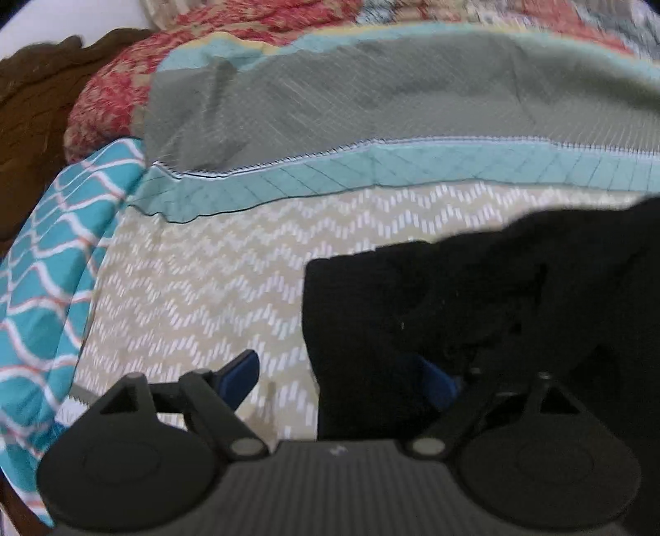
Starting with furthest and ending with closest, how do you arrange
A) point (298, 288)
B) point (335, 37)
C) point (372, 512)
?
point (335, 37), point (298, 288), point (372, 512)

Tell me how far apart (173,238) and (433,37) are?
48.3 cm

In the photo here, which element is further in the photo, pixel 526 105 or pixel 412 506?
pixel 526 105

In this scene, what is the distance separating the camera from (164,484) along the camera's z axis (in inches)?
1.67

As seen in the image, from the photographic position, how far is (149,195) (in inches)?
15.49

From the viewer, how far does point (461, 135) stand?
321 millimetres

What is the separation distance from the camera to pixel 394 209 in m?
0.279

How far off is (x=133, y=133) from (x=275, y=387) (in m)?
0.525

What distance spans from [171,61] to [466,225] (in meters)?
0.590

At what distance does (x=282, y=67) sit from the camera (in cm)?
40.8

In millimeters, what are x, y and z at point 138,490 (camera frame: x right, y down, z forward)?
(-37, 39, 39)

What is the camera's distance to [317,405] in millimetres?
192

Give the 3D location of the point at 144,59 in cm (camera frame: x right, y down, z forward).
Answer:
(-40.6, -47.3, 42.0)

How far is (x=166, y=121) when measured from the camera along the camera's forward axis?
418mm

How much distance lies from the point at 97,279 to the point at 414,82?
0.526 meters

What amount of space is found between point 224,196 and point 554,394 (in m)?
0.410

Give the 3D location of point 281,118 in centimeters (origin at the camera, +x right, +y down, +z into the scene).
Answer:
(-8.5, -25.0, 41.5)

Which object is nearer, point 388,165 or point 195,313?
point 195,313

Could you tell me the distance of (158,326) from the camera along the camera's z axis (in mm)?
280

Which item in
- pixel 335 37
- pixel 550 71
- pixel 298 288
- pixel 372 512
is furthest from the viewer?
pixel 335 37

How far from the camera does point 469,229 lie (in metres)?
0.243

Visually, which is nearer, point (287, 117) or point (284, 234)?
point (284, 234)

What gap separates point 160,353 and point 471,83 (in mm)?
523
